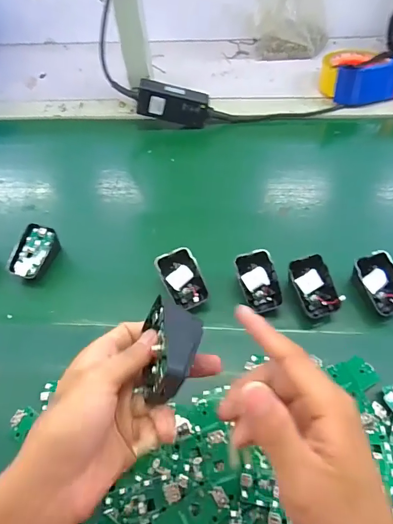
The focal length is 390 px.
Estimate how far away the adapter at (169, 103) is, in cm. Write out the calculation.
Endpoints: (137, 96), (209, 114)
Actual size ≈ 12.6 cm
Size in pixels = √((209 - 137)² + (114 - 96)²) = 74 px
Depth = focal length · actual size / size in pixels = 390 · 12.6 / 74 = 66.4 cm
